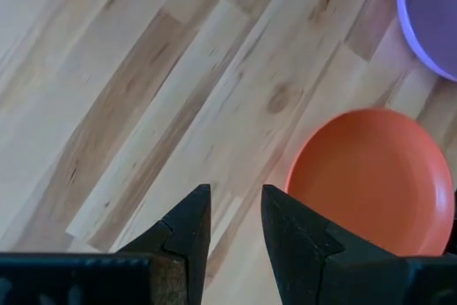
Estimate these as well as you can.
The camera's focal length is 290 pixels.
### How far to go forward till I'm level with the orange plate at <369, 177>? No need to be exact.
Roughly 0.20 m.

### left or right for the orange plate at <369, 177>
Right, that's it.

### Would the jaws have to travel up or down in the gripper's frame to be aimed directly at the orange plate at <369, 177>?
Move the gripper down.

